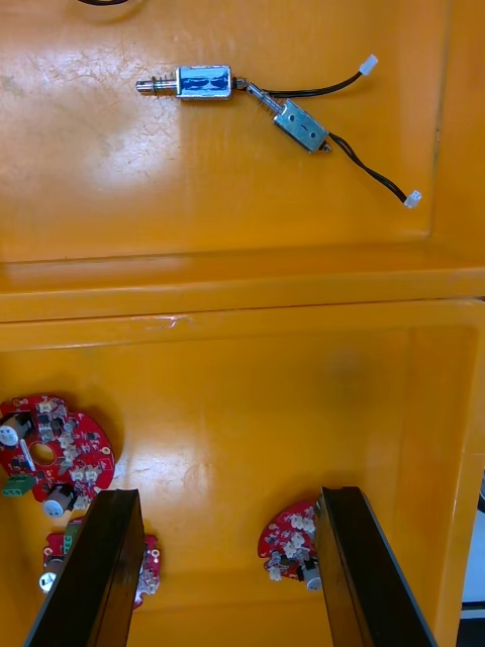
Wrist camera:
<question>How far does the camera sit from the spot at pixel (192,50) in cm? Return JSON.</question>
<answer>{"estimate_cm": 21.9}</answer>
<question>Measure the spot at pixel (322,366) to the spot at pixel (250,628), straight line. In cm, please. Return JSON.</question>
<answer>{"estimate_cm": 24.1}</answer>
<question>What's the camera's distance to the spot at pixel (110,217) in cm? Return JSON.</question>
<answer>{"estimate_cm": 24.4}</answer>
<question>Judging from the image, how far is the spot at pixel (110,122) from the spot at pixel (185,265) in cm? Return JSON.</question>
<answer>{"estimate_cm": 9.4}</answer>
<question>i need the depth for the spot at pixel (185,265)
In cm, please. Return JSON.</question>
<answer>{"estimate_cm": 23.0}</answer>
<question>Need the farther of the spot at pixel (110,122) and the spot at pixel (322,366) from the camera. Return JSON.</question>
<answer>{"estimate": "spot at pixel (322,366)"}</answer>
